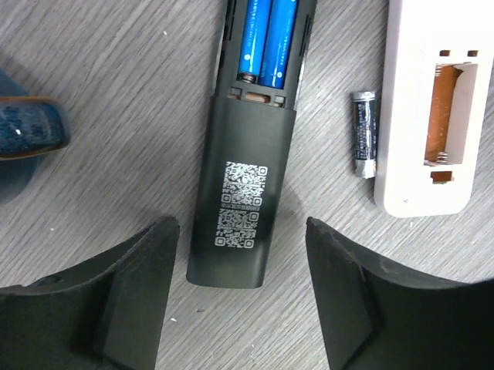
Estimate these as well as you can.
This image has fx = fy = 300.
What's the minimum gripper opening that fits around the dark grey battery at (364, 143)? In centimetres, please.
I'd say 1.1 centimetres.

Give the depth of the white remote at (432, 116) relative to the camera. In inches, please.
Maybe 5.8 inches.

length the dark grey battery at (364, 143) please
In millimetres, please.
I'd say 42 millimetres.

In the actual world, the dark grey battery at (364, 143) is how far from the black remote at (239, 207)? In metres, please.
roughly 0.068 metres

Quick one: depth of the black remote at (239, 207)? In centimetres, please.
Around 14.1 centimetres.

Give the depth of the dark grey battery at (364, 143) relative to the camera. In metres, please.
About 0.148 metres from the camera.

